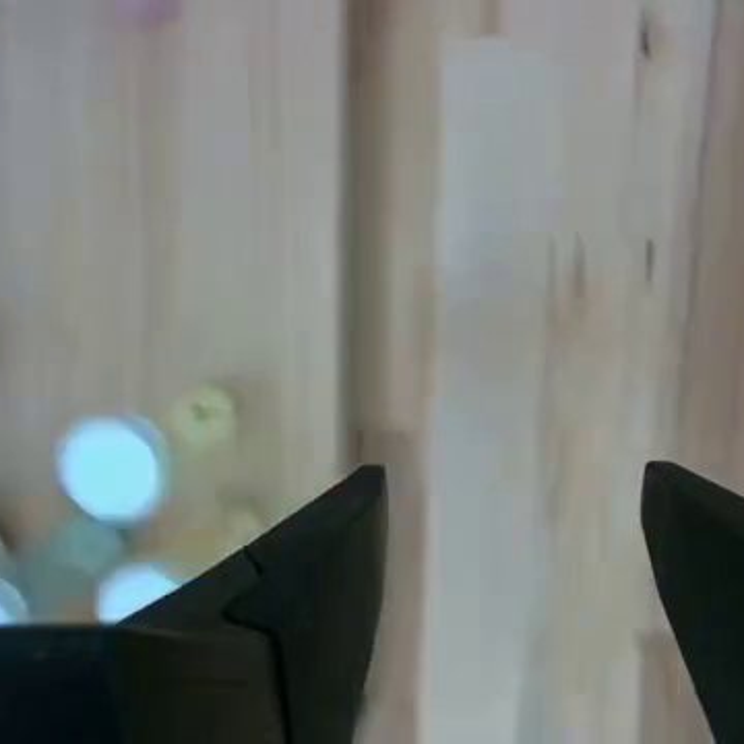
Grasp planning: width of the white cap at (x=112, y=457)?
2.8 cm

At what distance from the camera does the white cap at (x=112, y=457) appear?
16.7 cm

